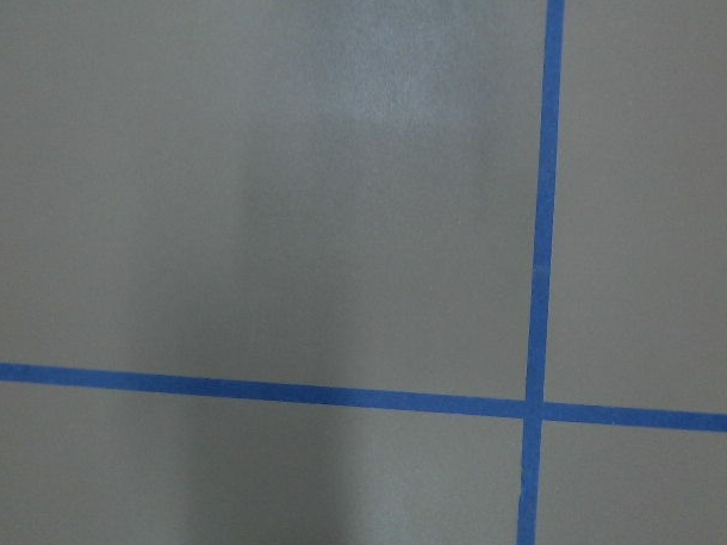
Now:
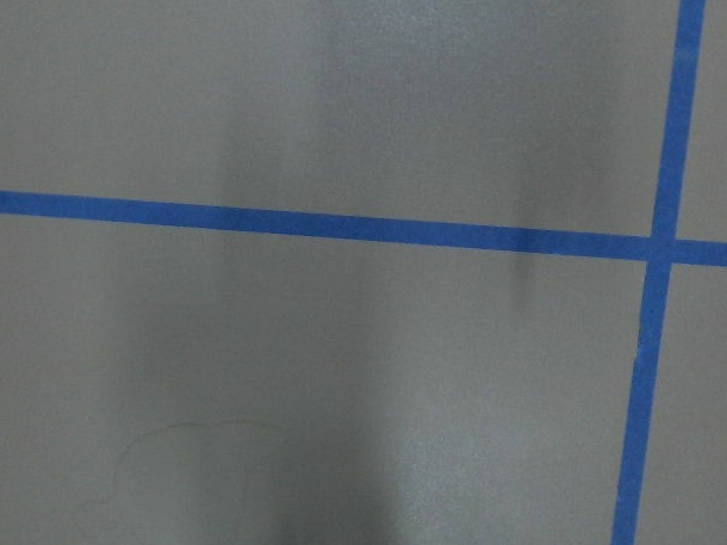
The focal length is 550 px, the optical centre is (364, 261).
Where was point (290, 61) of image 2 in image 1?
[256, 269]
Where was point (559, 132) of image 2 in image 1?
[454, 323]
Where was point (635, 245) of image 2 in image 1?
[514, 406]
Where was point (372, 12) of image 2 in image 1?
[317, 235]
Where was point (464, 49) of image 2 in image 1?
[383, 262]
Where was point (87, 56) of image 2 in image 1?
[102, 263]
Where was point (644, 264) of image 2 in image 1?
[521, 421]
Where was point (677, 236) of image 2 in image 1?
[544, 400]
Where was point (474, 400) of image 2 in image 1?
[397, 532]
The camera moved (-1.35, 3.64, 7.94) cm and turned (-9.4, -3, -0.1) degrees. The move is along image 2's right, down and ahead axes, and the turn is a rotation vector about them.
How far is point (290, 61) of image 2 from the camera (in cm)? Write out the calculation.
Same point in image 1: (256, 269)
Lens distortion: small
Without the rotation = (256, 269) rotated by (9.4, 3, 0.1) degrees = (285, 178)
Parallax in y = 178 - 61 = 117 px
Pixels from centre = 178 - 261 = -83 px
Depth = (focal length * move down - pixels from centre * move ahead) / parallax = (550 * 3.64 - (-83) * 7.94) / 117 = (2002 - (-659.02)) / 117 = 2661.02 / 117 = 22.7 cm
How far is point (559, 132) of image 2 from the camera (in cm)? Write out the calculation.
Same point in image 1: (454, 323)
Lens distortion: small
Without the rotation = (454, 323) rotated by (9.4, 3, 0.1) degrees = (483, 233)
Parallax in y = 233 - 132 = 101 px
Pixels from centre = 233 - 261 = -28 px
Depth = (focal length * move down - pixels from centre * move ahead) / parallax = (550 * 3.64 - (-28) * 7.94) / 101 = (2002 - (-222.32)) / 101 = 2224.32 / 101 = 22.0 cm
